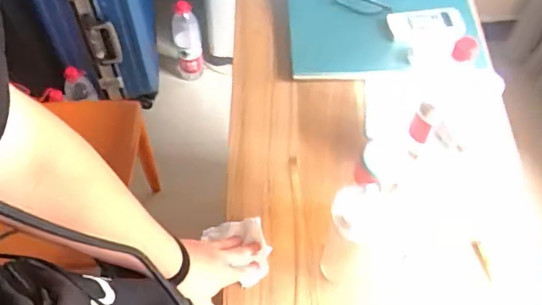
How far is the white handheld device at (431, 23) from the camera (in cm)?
94.5
